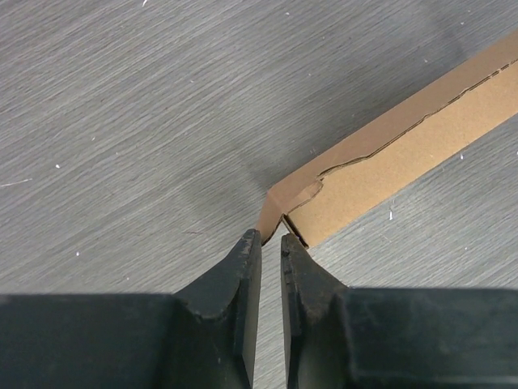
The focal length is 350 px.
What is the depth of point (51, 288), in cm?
28.5
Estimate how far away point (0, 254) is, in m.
0.282
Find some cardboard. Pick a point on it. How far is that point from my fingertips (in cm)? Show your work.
Where the fingertips would meet: pixel (269, 238), depth ≈ 14.9 cm
Cardboard: pixel (333, 190), depth ≈ 15.5 cm
Ahead = object depth − fingertip depth = 15.5 − 14.9 = 0.6 cm
Right of the fingertips ≈ 2.9 cm
Down from the fingertips ≈ -2.1 cm
Total distance = √(ahead² + right² + down²) = √(0.6² + 2.9² + (-2.1)²) = 3.6 cm
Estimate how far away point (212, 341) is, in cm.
4.9
